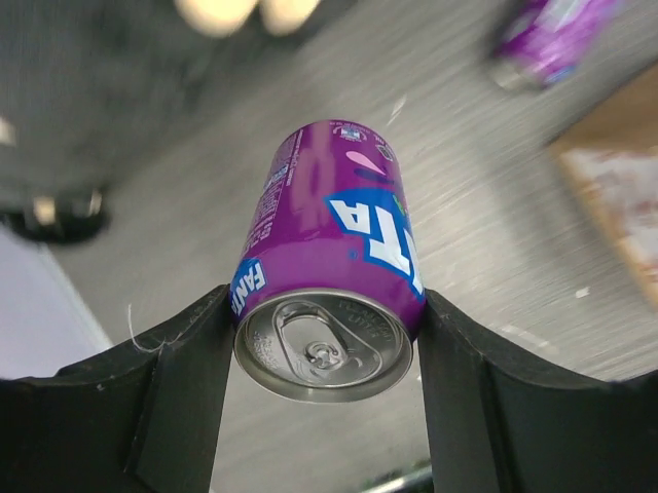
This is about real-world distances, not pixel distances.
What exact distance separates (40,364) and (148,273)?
0.148 metres

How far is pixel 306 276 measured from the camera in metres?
0.109

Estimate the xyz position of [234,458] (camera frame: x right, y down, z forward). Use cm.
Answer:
(-12.0, 26.8, 51.0)

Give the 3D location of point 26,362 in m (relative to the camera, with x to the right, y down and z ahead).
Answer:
(-0.322, 0.121, 0.425)

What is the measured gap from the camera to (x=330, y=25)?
15.30 inches

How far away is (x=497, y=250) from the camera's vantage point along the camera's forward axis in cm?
42.0

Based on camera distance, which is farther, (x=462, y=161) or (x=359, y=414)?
(x=359, y=414)

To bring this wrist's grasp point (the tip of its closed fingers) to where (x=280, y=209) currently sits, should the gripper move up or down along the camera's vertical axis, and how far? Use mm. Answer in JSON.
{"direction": "up", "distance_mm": 30}

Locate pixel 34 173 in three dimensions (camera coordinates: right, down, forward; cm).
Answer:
(-20.8, -5.3, 28.2)

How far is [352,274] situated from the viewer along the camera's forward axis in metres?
0.109

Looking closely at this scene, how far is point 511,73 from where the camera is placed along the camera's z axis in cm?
38.1

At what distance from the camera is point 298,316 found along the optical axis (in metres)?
0.114

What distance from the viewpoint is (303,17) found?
263 mm

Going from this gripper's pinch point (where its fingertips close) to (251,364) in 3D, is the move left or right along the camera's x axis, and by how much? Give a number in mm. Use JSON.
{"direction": "left", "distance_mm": 23}

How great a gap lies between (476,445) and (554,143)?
1.261 ft

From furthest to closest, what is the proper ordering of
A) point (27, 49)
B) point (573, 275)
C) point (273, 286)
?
point (573, 275) > point (27, 49) > point (273, 286)

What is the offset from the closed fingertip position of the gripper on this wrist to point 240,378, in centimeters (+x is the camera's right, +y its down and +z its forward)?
(-10.4, 13.9, 33.3)

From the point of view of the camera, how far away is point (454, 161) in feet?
1.329

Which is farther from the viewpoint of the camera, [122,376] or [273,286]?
[273,286]

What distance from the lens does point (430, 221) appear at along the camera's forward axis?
16.55 inches

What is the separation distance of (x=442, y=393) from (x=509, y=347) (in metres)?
0.025

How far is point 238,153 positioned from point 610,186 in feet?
1.139

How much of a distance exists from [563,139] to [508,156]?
5.0 centimetres

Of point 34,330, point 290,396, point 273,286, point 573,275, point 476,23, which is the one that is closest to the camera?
point 273,286

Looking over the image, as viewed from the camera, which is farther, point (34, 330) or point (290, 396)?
point (34, 330)

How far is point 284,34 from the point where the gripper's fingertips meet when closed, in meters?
0.203

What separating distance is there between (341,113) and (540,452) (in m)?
0.383
